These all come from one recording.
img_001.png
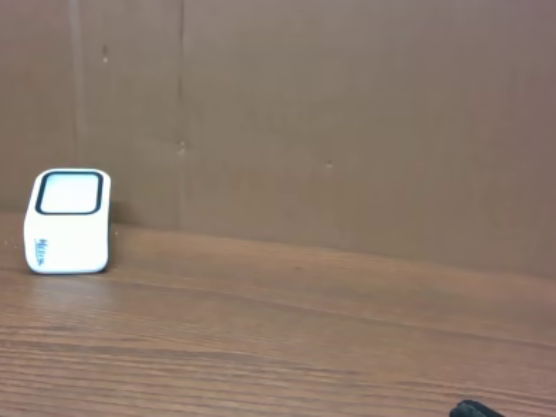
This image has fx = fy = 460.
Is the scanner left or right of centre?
Left
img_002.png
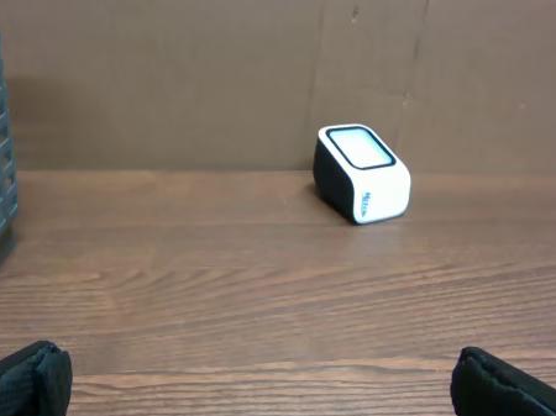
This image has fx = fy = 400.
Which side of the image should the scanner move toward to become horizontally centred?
Left
